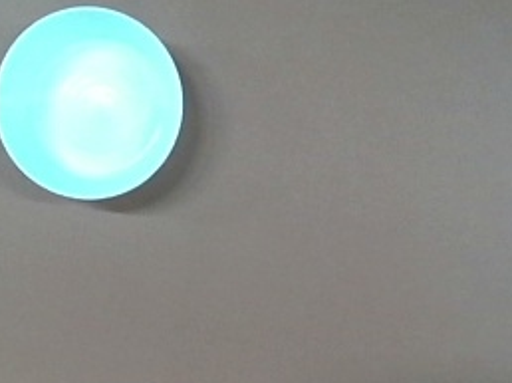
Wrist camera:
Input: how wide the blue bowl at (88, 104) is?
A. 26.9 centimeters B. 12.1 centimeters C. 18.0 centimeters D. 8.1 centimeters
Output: B
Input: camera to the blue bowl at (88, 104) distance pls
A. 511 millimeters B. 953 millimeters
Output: A
